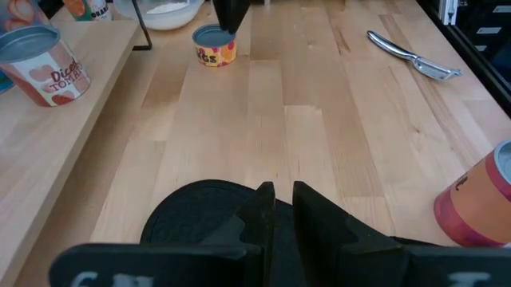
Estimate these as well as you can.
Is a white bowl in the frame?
yes
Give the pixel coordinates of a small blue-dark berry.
I can't find the small blue-dark berry in this picture.
